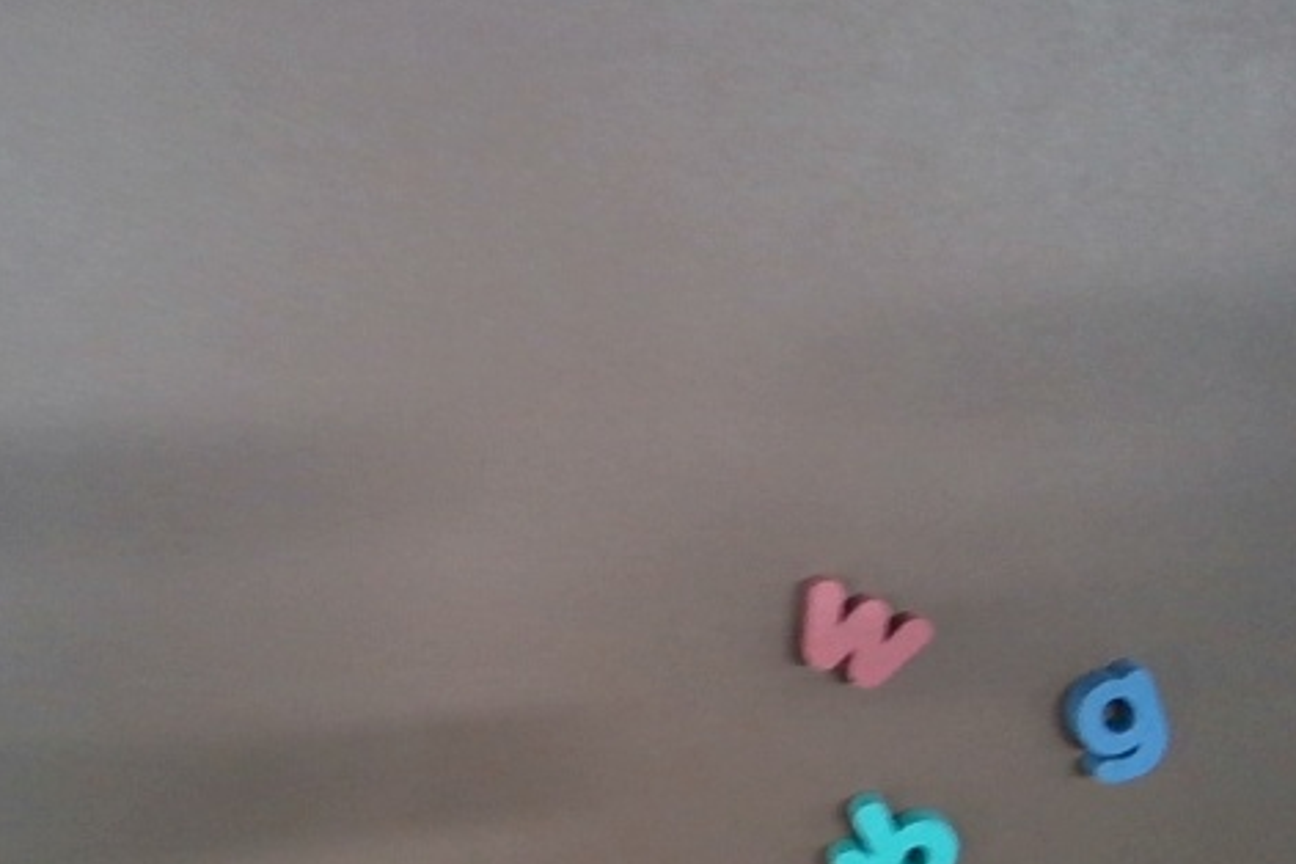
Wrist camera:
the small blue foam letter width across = 2.7 centimeters.
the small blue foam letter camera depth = 31.1 centimeters.
